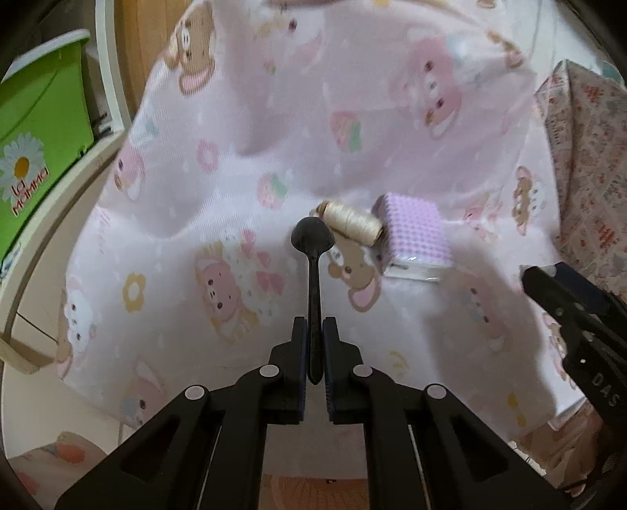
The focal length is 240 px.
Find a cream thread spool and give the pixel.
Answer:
(353, 222)

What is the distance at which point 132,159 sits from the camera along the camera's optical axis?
0.129m

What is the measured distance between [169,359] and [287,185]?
16.6 centimetres

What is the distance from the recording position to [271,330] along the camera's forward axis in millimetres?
150

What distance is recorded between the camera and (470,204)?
205 mm

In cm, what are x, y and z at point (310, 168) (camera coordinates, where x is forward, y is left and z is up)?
(18.8, 0.2, 7.7)

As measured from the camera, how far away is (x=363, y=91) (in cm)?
13.8

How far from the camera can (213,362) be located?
0.133 meters

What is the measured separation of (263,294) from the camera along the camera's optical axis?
6.51 inches

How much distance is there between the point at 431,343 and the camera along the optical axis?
147mm

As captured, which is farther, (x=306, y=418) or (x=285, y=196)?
(x=285, y=196)

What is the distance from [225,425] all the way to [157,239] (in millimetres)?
181

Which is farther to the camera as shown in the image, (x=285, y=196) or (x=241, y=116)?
(x=285, y=196)

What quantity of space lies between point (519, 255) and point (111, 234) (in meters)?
0.425

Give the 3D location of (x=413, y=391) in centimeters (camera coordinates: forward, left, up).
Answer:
(7.1, -3.6, -4.5)

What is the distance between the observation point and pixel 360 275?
0.179m

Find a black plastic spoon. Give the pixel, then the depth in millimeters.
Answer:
(312, 235), 164 millimeters

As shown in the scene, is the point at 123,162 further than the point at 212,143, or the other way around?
the point at 212,143

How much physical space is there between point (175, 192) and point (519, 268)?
0.348 m
